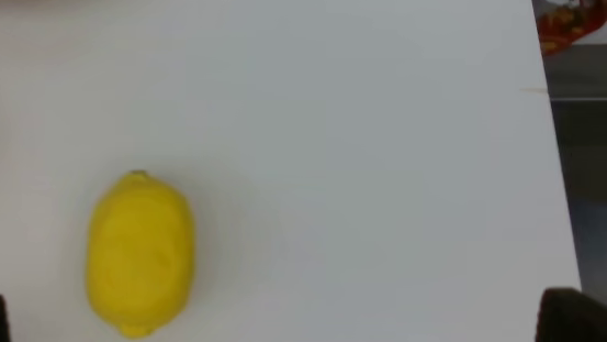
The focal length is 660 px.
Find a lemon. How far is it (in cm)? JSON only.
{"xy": [141, 255], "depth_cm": 33.6}
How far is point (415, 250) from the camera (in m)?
0.426
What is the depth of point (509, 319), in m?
0.424
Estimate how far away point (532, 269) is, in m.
0.436
